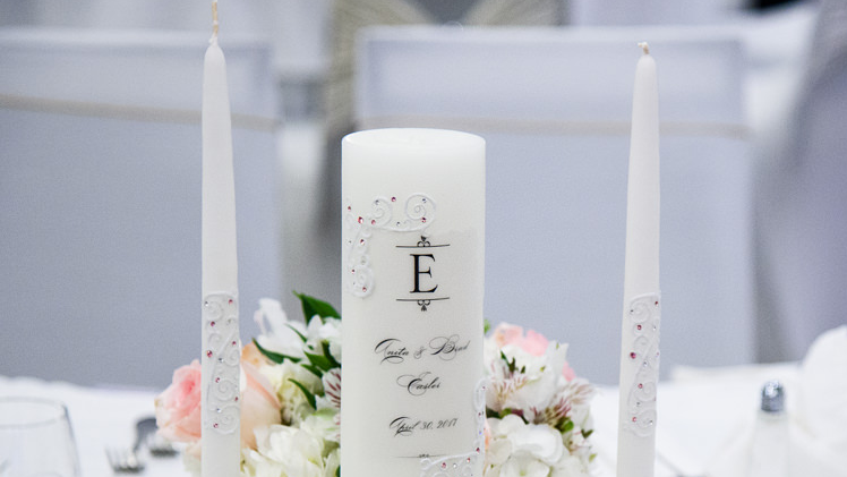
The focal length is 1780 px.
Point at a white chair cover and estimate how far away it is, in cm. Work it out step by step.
Position in the image: (588, 172)
Edge pixels: (370, 30), (751, 318)
Size in the image = √((751 - 370)² + (318 - 30)²) = 478 px
True size ≈ 58.0 cm
Distance = focal length · true size / size in the image = 1780 · 58.0 / 478 = 216.0 cm
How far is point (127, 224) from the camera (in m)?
2.209
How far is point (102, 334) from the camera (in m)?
2.196
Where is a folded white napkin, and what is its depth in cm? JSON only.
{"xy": [831, 428], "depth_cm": 134.9}
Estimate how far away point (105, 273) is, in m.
2.201
